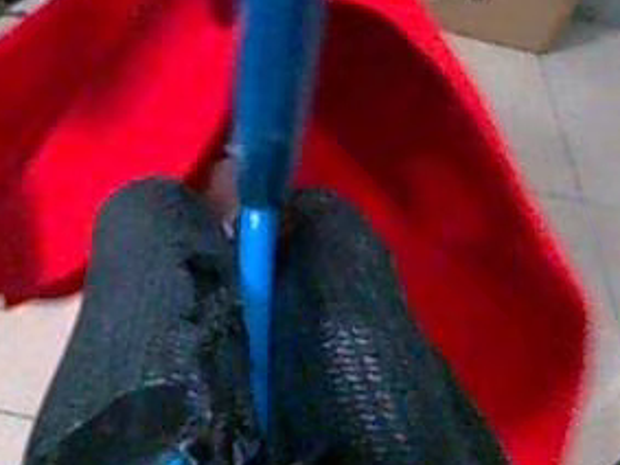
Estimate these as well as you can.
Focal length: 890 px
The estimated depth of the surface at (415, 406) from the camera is 0.07 metres.
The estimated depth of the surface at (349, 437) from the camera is 0.06 metres.
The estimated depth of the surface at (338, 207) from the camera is 0.09 metres.
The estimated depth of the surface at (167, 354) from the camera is 0.06 metres.
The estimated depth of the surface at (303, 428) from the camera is 0.07 metres.
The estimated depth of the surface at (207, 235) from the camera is 0.08 metres.
